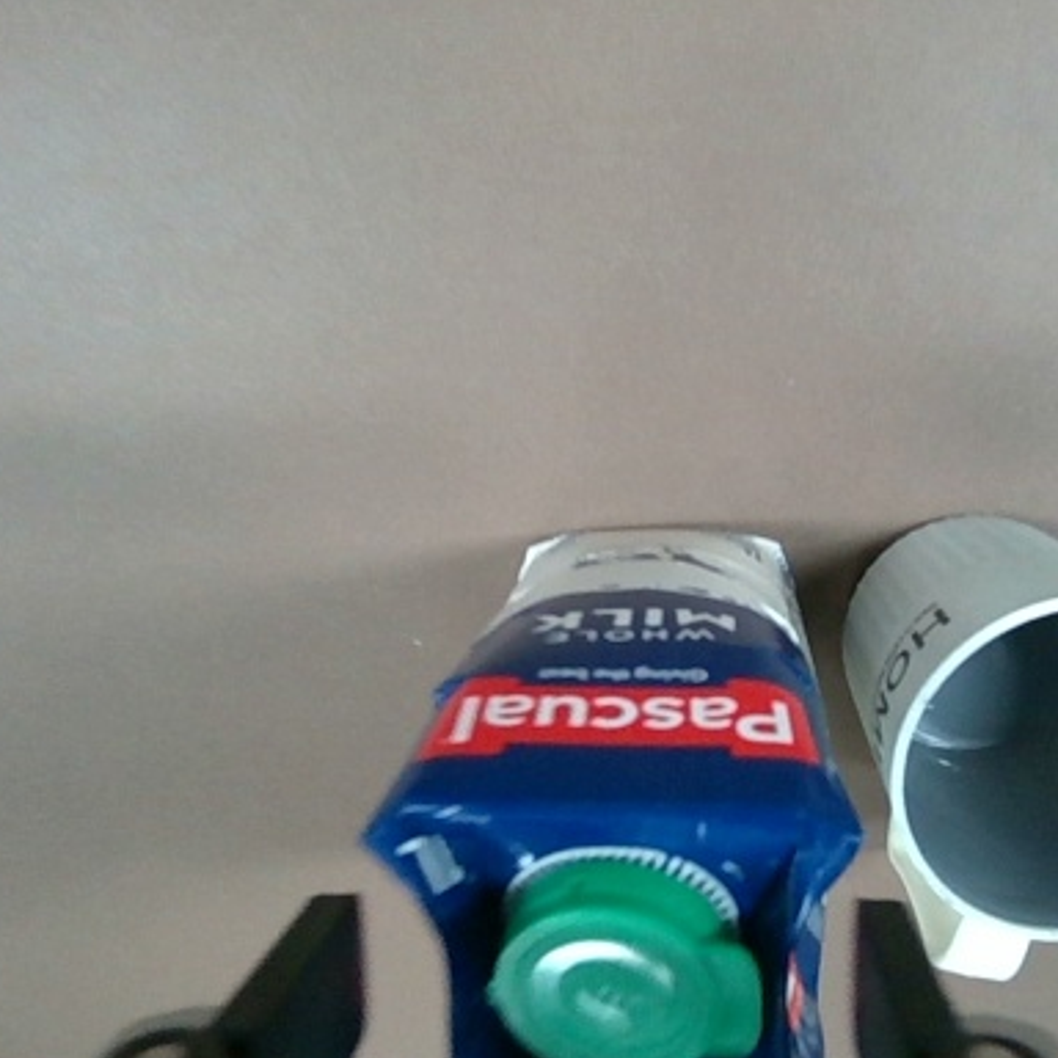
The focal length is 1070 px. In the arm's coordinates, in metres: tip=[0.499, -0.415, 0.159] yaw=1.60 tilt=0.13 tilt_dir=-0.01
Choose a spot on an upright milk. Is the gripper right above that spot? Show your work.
Upright milk: pixel (624, 841)
Going straight down, the gripper lands at: (605, 980)
Offset right in the picture ~ 0.005 m
Offset up in the picture ~ 0.035 m
Picture right, in the arm's axes = (cos(yaw), sin(yaw)) = (cos(1.60), sin(1.60)) = (-0.029, 1.000)
Picture up, in the arm's axes = (-sin(yaw), cos(yaw)) = (-1.000, -0.029)
Move = offset right * picture right + offset up * picture up = 0.005 * (-0.029, 1.000) + 0.035 * (-1.000, -0.029) = (-0.035, 0.004) m
Target = tip + move = (0.499, -0.415) + (-0.035, 0.004) = (0.464, -0.411) m
Distance to move = sqrt((-0.035)**2 + 0.004**2) = 0.035 m
Lined up (within 0.02 m)? 0.035 >= 0.02, so no
